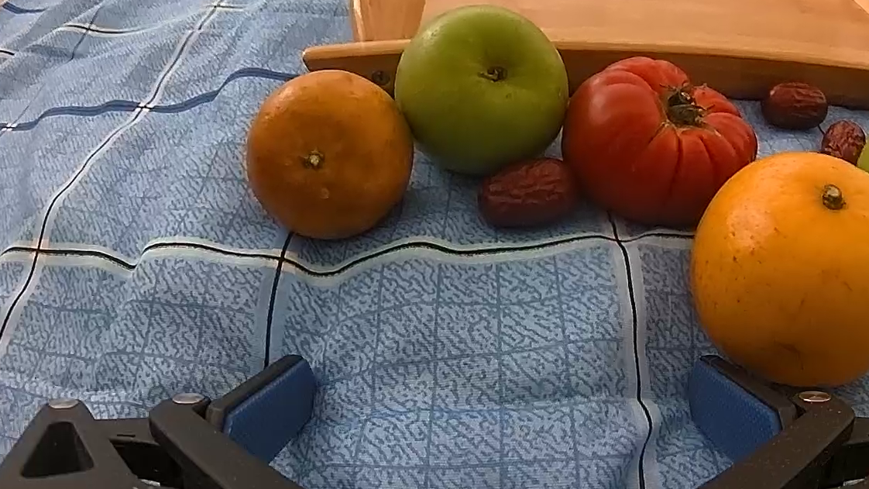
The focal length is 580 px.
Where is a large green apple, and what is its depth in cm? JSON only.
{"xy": [479, 77], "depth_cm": 17.7}
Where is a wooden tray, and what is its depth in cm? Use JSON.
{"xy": [750, 6], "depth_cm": 30.9}
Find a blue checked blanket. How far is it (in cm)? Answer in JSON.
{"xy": [79, 237], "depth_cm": 16.6}
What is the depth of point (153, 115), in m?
0.233
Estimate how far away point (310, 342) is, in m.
0.157
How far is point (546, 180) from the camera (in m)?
0.178
